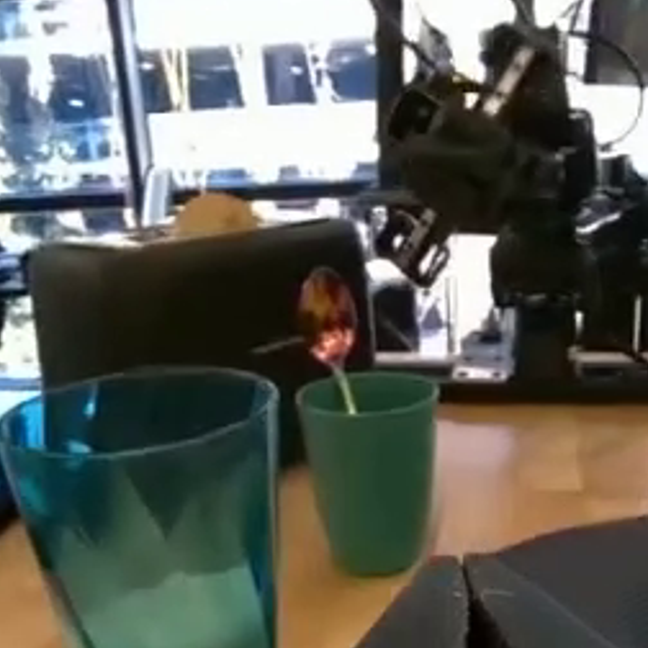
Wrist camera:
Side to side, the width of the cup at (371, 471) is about 6.7 centimeters.
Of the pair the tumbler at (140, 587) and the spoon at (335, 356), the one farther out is the spoon.
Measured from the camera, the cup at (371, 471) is 44.7 centimeters away.
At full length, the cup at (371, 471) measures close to 12.1 centimeters.
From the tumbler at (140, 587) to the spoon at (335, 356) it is 26.6 centimeters.
